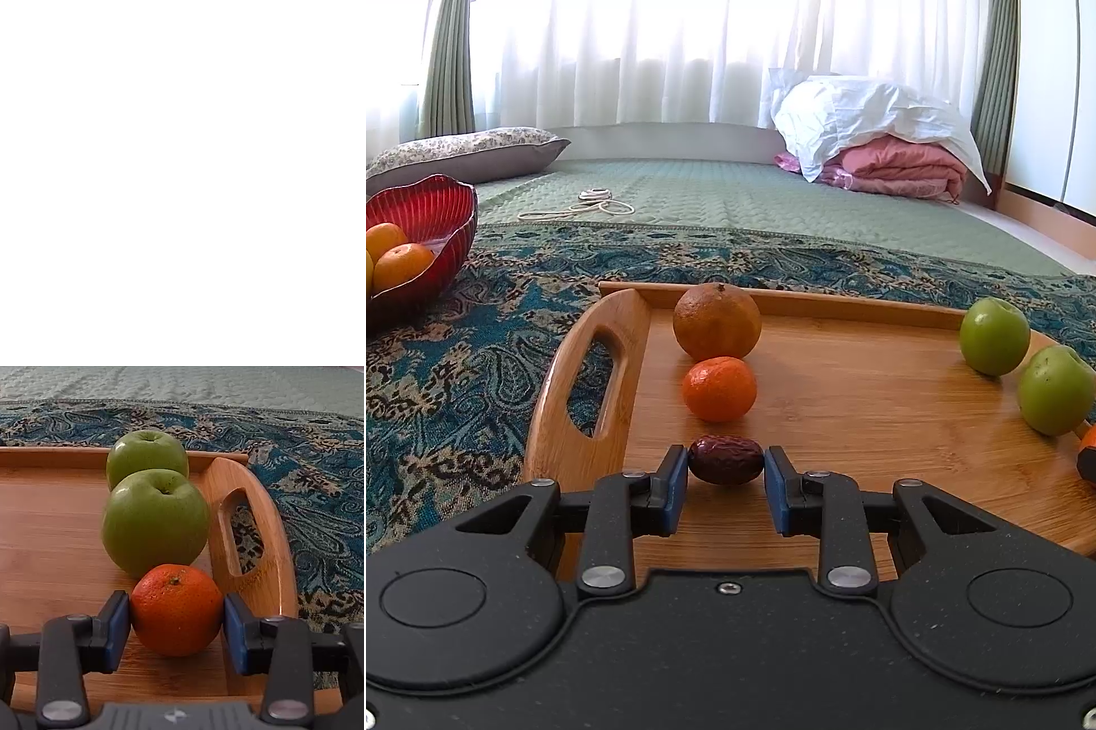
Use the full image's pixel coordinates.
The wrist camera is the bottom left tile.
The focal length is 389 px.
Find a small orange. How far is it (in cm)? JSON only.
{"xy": [175, 608], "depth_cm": 12.9}
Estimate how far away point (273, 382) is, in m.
0.830
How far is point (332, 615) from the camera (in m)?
0.194
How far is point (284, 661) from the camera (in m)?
0.074
